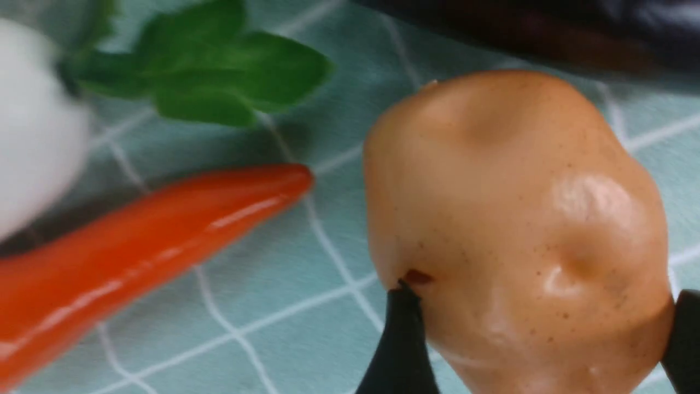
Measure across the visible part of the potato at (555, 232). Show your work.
Actual size: about 6.3 cm
Endpoints: (368, 232), (667, 232)
Size in the image = 667 - 368 = 299 px
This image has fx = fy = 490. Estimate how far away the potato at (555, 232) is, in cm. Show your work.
Distance = focal length * actual size / size in the image = 490 * 6.3 / 299 = 10.3 cm
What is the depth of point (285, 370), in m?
0.176
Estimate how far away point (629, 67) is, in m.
0.102
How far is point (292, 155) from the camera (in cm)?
15.1
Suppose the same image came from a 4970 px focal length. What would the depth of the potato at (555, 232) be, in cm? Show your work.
Distance = focal length * actual size / size in the image = 4970 * 6.3 / 299 = 104.7 cm
